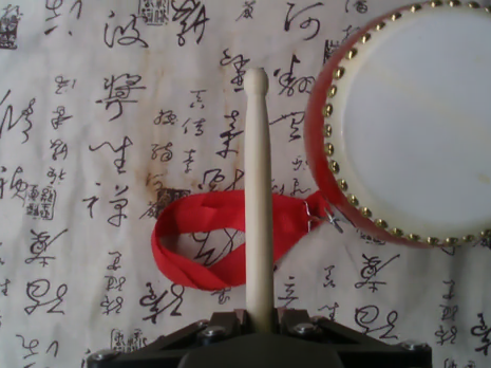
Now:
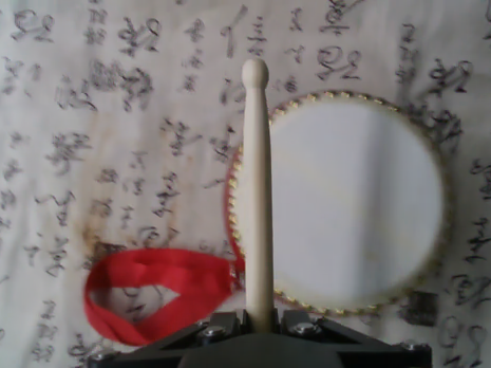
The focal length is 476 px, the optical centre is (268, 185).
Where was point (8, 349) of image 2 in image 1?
[74, 303]
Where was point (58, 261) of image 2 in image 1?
[120, 210]
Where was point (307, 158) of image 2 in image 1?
[410, 75]
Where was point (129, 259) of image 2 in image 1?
[196, 204]
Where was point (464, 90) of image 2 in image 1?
out of view
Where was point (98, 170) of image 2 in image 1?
[155, 112]
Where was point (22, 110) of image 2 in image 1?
[65, 50]
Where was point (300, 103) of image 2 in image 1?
[399, 15]
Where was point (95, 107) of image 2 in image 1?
[146, 43]
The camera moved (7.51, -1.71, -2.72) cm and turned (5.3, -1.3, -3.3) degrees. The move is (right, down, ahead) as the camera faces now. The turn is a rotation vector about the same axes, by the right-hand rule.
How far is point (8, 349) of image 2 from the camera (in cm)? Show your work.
Match in image 1: (74, 303)
Lens distortion: small
Without the rotation = (74, 303) rotated by (-5.3, 1.3, 3.3) degrees = (74, 338)
Disparity in x = 74 − 8 = 66 px
Pixels from centre = 74 − 268 = -194 px
Depth = (focal length × move right − pixels from centre × move ahead) / disparity = (476 × 7.51 − (-194) × (-2.72)) / 66 = (3574.76 − 527.68) / 66 = 3047.08 / 66 = 46.2 cm
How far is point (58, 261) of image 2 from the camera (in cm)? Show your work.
Match in image 1: (120, 210)
Lens distortion: small
Without the rotation = (120, 210) rotated by (-5.3, 1.3, 3.3) degrees = (128, 246)
Disparity in x = 128 − 58 = 70 px
Pixels from centre = 128 − 268 = -140 px
Depth = (focal length × move right − pixels from centre × move ahead) / disparity = (476 × 7.51 − (-140) × (-2.72)) / 70 = (3574.76 − 380.8) / 70 = 3193.96 / 70 = 45.6 cm
